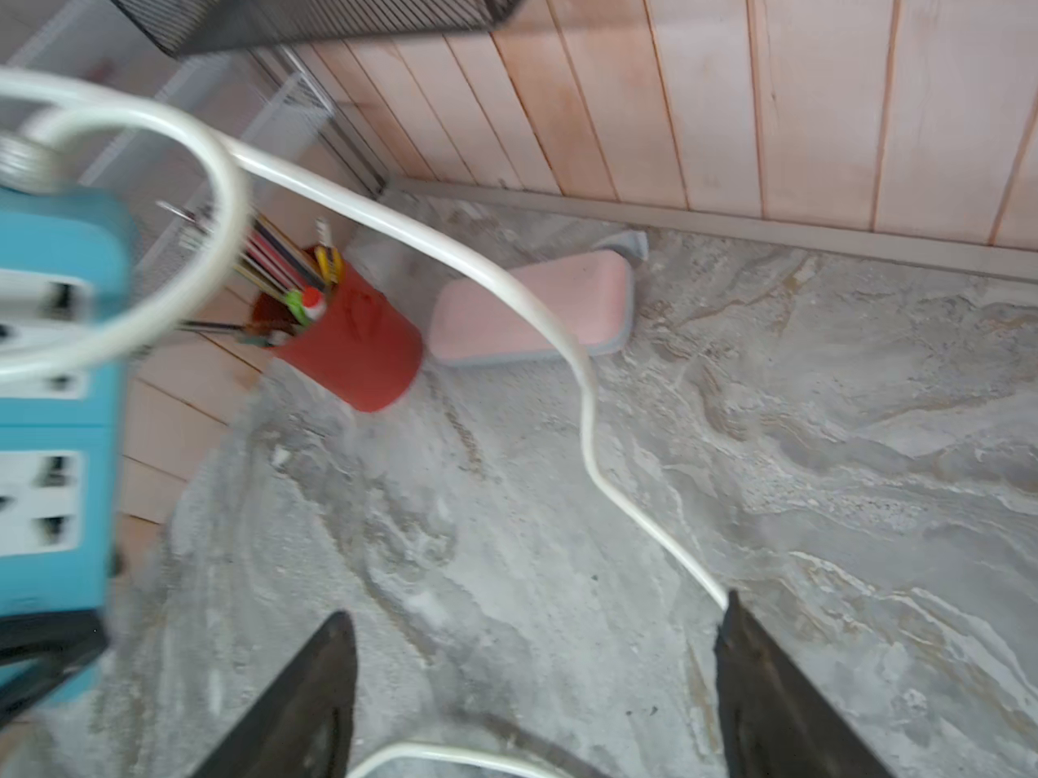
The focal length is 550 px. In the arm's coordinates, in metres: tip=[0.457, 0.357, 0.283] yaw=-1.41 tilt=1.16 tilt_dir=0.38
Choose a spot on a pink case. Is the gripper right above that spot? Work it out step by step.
Pink case: at (580, 284)
Spot straight below the gripper: (767, 728)
Error right in the image ≈ -0.067 m
Error up in the image ≈ 0.257 m
Image right, in the arm's axes = (cos(yaw), sin(yaw)) = (cos(-1.41), sin(-1.41)) = (0.160, -0.987)
Image up, in the arm's axes = (-sin(yaw), cos(yaw)) = (0.987, 0.160)
Move = error right × image right + error up × image up = -0.067 × (0.160, -0.987) + 0.257 × (0.987, 0.160) = (0.243, 0.107) m
New position = tip + move = (0.457, 0.357) + (0.243, 0.107) = (0.700, 0.464) m
Length of the move = √(0.243² + 0.107²) = 0.266 m
Lined up (within 0.02 m)? 0.266 ≥ 0.02, so no
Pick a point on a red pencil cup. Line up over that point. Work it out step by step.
Red pencil cup: at (357, 352)
Spot straight below the gripper: (767, 728)
Error right in the image ≈ -0.248 m
Error up in the image ≈ 0.234 m
Image right, in the arm's axes = (cos(yaw), sin(yaw)) = (cos(-1.41), sin(-1.41)) = (0.160, -0.987)
Image up, in the arm's axes = (-sin(yaw), cos(yaw)) = (0.987, 0.160)
Move = error right × image right + error up × image up = -0.248 × (0.160, -0.987) + 0.234 × (0.987, 0.160) = (0.191, 0.282) m
New position = tip + move = (0.457, 0.357) + (0.191, 0.282) = (0.648, 0.639) m
Length of the move = √(0.191² + 0.282²) = 0.341 m
Lined up before moving (within 0.02 m)? 0.341 ≥ 0.02, so no
